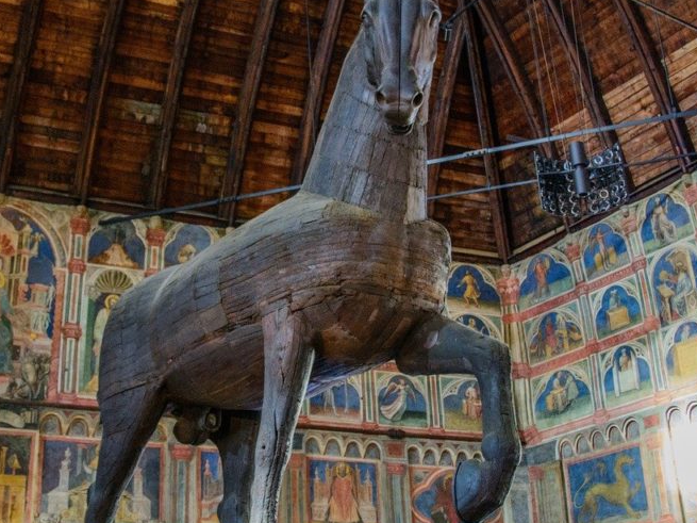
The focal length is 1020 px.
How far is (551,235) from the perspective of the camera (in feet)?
64.5

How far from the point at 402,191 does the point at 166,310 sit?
188 centimetres

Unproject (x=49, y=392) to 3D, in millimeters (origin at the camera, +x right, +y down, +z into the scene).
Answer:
(-4929, 2159, 16613)

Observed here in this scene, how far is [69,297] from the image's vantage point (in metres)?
17.4

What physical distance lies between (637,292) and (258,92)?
7.54 m

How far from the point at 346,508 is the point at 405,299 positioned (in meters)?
12.8

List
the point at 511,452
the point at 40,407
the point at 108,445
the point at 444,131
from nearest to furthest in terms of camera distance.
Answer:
the point at 511,452
the point at 108,445
the point at 40,407
the point at 444,131

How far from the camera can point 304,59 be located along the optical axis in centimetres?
1871

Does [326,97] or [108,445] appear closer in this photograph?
[108,445]

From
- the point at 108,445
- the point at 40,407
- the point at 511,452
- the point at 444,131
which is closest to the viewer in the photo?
the point at 511,452

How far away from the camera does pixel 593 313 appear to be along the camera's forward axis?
60.3 ft

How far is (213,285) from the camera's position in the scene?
6.18 m

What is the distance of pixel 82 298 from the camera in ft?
57.5

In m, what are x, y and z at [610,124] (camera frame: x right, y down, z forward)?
(4.64, -2.44, 18.35)

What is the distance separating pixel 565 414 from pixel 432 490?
8.97 feet

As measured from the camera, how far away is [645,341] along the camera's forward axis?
17.3 meters

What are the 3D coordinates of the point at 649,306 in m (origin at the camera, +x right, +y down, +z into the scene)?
(5.04, 0.75, 17.33)

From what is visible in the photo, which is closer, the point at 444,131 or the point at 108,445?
the point at 108,445

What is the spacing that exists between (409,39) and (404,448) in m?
13.7

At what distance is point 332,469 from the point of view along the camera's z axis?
702 inches

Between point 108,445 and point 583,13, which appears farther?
point 583,13

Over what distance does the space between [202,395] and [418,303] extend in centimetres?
183

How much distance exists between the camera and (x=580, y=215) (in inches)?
622
